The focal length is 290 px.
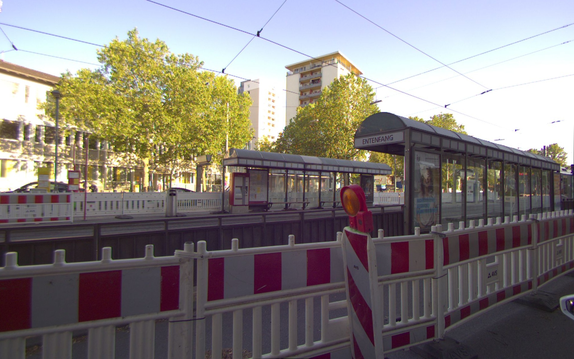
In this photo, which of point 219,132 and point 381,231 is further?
point 219,132

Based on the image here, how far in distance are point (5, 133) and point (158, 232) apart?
114ft

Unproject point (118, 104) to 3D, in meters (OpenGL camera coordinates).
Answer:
(-15.37, 6.67, -26.53)

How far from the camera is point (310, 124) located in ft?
181

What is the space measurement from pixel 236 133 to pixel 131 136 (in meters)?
12.5

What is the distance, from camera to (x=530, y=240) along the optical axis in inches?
151

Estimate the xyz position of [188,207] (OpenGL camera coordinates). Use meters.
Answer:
(-4.78, -1.19, -14.03)

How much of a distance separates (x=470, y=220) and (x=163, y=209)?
12.6 m

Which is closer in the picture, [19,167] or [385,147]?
[385,147]

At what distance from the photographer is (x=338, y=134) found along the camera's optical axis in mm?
42666

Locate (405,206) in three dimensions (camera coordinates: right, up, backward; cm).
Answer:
(262, -54, -661)

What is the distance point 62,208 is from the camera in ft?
36.6

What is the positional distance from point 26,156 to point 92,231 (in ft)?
100

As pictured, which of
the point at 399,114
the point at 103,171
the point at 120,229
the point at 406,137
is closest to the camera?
the point at 406,137

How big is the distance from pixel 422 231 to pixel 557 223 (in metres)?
2.64

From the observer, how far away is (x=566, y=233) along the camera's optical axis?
189 inches

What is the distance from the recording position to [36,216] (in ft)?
30.6

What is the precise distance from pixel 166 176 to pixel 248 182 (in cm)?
3731

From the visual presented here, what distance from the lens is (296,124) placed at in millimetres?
51418

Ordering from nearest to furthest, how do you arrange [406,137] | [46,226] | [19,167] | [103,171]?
[46,226]
[406,137]
[19,167]
[103,171]

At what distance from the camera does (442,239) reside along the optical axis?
7513mm

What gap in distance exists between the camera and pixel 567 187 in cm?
1754
